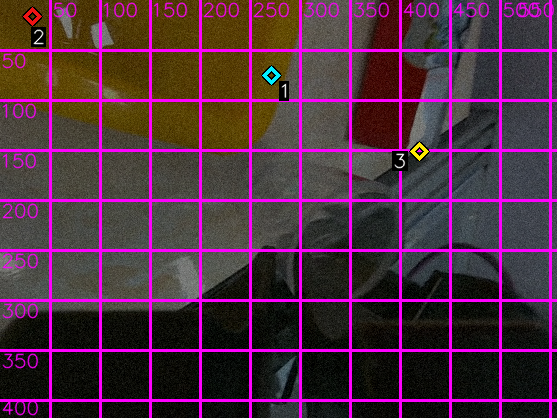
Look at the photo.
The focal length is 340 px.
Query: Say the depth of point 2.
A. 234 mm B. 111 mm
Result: B. 111 mm
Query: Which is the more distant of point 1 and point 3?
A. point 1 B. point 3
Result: B. point 3
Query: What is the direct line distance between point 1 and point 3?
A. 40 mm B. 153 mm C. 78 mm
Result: B. 153 mm
